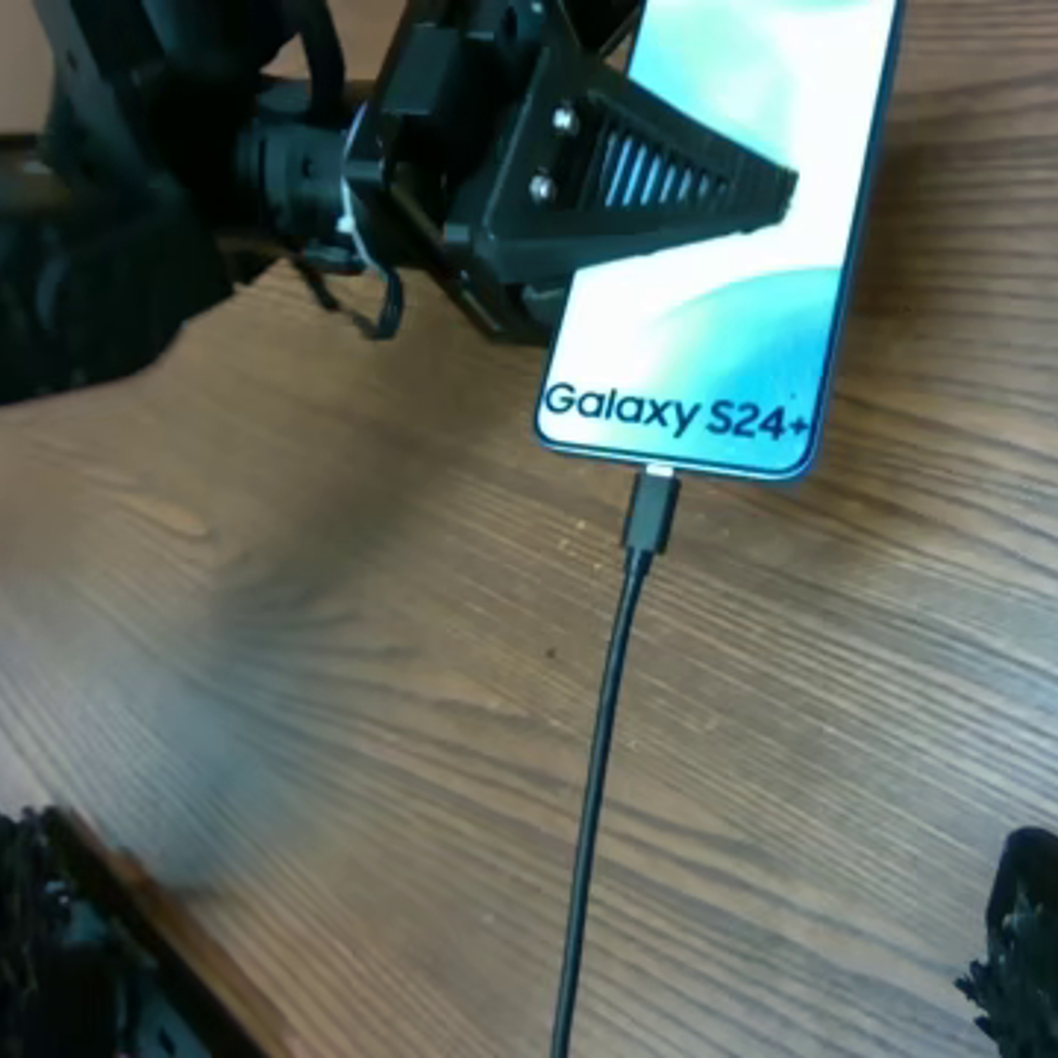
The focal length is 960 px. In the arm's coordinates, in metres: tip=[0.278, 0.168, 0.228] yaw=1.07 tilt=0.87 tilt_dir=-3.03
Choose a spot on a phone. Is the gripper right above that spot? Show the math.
Phone: pixel (689, 386)
Spot straight below the gripper: (985, 805)
Error right in the image ≈ -0.039 m
Error up in the image ≈ 0.105 m
Image right, in the arm's axes = (cos(yaw), sin(yaw)) = (cos(1.07), sin(1.07)) = (0.480, 0.877)
Image up, in the arm's axes = (-sin(yaw), cos(yaw)) = (-0.877, 0.480)
Move = error right * image right + error up * image up = -0.039 * (0.480, 0.877) + 0.105 * (-0.877, 0.480) = (-0.111, 0.016) m
New position = tip + move = (0.278, 0.168) + (-0.111, 0.016) = (0.167, 0.184) m
Length of the move = sqrt((-0.111)^2 + 0.016^2) = 0.112 m
Lined up (within 0.02 m)? 0.112 >= 0.02, so no
